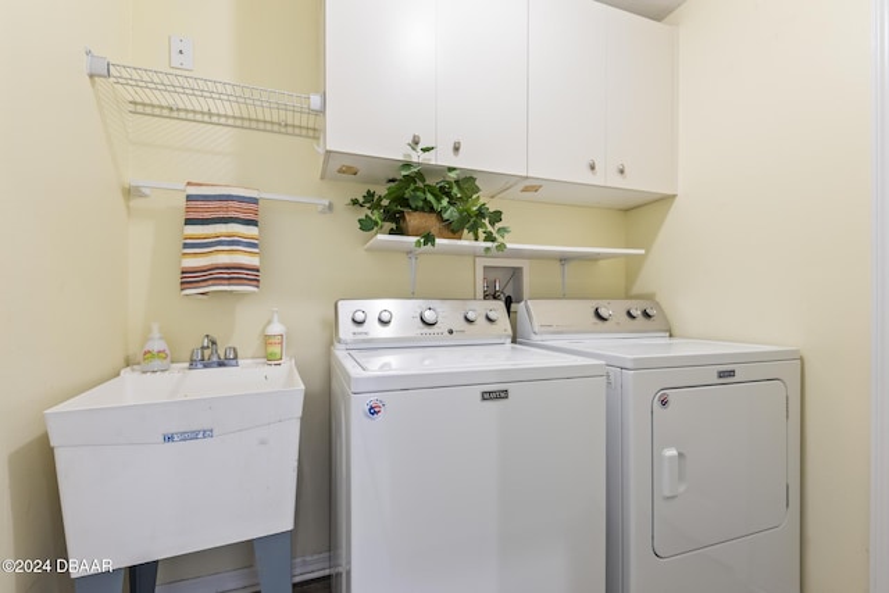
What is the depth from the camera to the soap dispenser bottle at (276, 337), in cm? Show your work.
Edges: (274, 310), (274, 364)
Actual size parallel to the image plane ≈ 20.9 cm
Size in the image = 364 − 310 = 54 px
Focal length ≈ 390 px
Distance from the camera = focal length × actual size / size in the image = 390 × 20.9 / 54 = 150.9 cm
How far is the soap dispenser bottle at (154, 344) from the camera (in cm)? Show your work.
Edges: (154, 322), (154, 372)
Actual size parallel to the image plane ≈ 17.3 cm
Size in the image = 372 − 322 = 50 px
Distance from the camera = focal length × actual size / size in the image = 390 × 17.3 / 50 = 134.9 cm
